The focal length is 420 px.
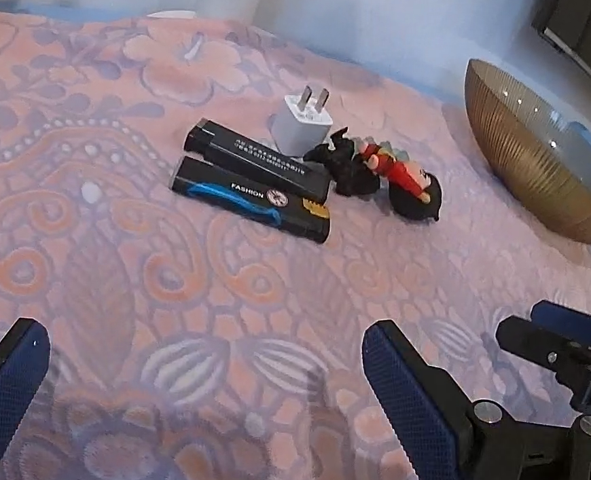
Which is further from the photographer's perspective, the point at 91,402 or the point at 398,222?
the point at 398,222

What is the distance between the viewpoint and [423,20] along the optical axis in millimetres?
454

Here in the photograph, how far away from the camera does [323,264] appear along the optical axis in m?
0.20

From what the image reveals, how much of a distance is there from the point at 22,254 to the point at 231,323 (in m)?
0.09

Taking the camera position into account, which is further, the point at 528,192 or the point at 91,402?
the point at 528,192

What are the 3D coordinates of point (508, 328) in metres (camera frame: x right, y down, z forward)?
(0.115, 0.048, 0.197)

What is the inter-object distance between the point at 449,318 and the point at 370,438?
9.1cm

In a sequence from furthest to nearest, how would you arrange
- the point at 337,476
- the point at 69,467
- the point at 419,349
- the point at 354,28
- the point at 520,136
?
the point at 354,28 > the point at 520,136 > the point at 419,349 > the point at 337,476 > the point at 69,467

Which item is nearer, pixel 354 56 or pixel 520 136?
pixel 520 136

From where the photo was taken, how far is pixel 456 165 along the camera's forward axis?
353 mm

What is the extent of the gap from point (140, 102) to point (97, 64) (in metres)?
0.05

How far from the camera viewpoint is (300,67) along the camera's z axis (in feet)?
1.03

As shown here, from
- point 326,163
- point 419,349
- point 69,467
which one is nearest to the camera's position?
point 69,467

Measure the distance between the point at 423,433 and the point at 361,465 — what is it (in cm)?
7.1

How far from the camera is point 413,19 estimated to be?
450 millimetres

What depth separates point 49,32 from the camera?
8.88 inches

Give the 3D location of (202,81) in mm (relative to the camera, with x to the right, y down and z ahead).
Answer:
(-56, -100, 244)

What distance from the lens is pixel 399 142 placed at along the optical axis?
0.33m

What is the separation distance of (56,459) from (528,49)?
2.380 ft

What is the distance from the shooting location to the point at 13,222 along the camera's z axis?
13.7cm

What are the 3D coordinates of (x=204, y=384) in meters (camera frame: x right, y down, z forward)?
(-0.029, 0.050, 0.135)

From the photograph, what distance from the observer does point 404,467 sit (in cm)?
14.5

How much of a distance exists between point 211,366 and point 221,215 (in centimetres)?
7.7
